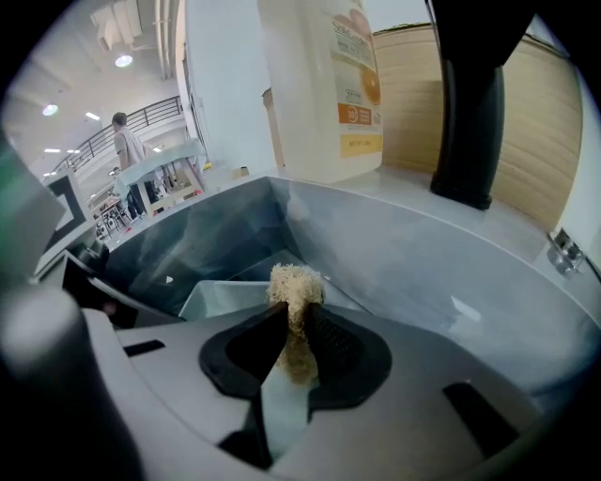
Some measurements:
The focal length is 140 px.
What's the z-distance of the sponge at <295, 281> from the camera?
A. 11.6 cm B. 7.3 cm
A
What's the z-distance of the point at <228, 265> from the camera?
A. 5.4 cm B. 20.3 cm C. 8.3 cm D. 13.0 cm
B
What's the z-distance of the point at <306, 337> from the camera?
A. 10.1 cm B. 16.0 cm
A
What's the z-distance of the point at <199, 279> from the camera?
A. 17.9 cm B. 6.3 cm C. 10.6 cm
A
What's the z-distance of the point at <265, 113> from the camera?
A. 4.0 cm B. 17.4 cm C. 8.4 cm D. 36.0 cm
D
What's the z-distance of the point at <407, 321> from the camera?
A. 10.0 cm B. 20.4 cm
A
